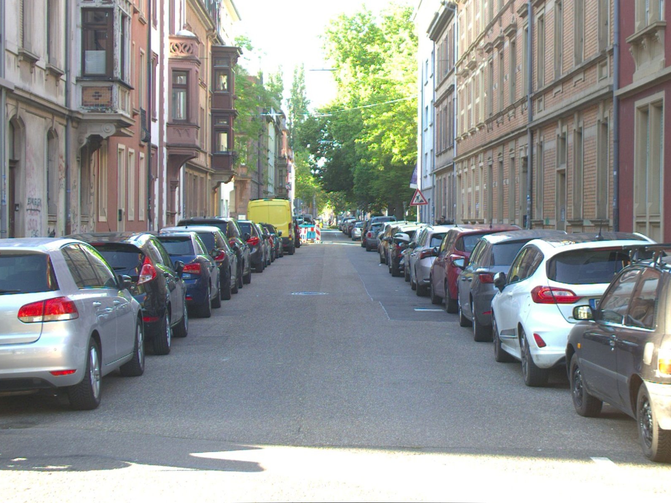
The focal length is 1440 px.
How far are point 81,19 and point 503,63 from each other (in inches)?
841

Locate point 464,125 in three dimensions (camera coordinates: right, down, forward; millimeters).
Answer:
(6048, -5893, 67332)

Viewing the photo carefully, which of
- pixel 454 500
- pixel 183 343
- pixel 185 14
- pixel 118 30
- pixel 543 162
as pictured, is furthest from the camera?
pixel 185 14

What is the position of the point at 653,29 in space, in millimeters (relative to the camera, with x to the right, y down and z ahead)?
(5936, -4108, 26749)

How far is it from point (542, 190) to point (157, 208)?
14.5m

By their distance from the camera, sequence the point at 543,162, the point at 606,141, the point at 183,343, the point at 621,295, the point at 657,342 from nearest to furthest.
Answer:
the point at 657,342 < the point at 621,295 < the point at 183,343 < the point at 606,141 < the point at 543,162

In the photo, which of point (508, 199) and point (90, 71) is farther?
point (508, 199)

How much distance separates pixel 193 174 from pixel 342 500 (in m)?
54.0

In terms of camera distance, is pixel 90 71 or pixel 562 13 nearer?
pixel 90 71

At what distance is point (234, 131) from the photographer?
254 ft

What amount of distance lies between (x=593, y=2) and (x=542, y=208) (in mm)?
8402

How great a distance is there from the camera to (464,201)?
220ft

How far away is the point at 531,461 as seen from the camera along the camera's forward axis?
31.8 ft

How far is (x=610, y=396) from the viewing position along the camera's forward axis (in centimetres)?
1134

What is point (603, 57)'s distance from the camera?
31.9 m

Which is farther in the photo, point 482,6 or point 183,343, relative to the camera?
point 482,6

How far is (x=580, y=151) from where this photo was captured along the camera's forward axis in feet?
113

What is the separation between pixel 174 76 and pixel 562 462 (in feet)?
147

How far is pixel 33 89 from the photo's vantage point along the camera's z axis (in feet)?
92.6

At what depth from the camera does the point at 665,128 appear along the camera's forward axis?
2572 centimetres

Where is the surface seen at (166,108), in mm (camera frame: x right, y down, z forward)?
(-6121, -5145, 52101)

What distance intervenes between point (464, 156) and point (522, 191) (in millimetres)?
22129

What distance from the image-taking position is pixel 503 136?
51.5 metres
